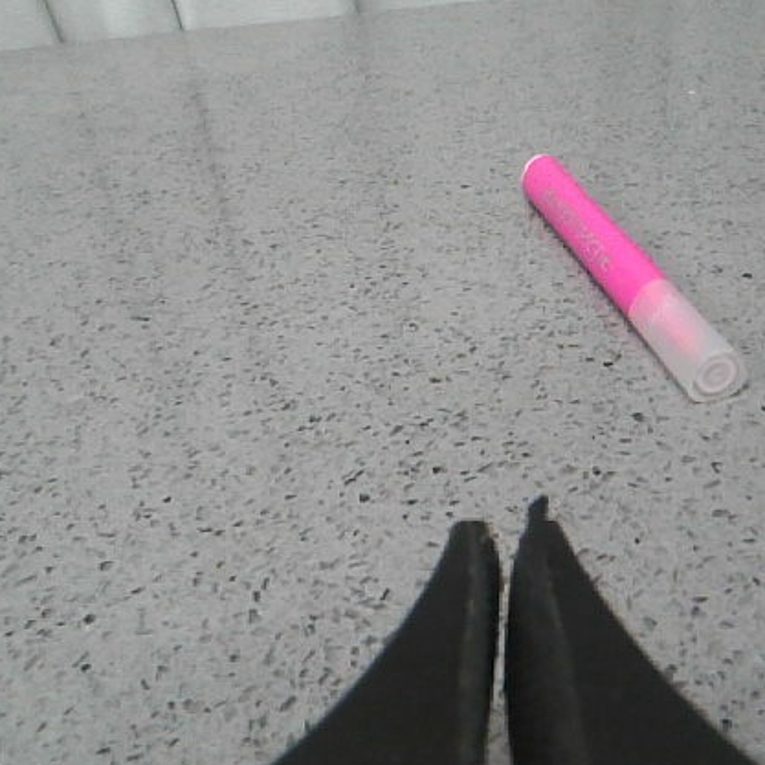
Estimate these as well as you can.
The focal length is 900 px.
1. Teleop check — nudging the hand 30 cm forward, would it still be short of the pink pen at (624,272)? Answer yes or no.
No.
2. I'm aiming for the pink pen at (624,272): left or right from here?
Right, judging by the image.
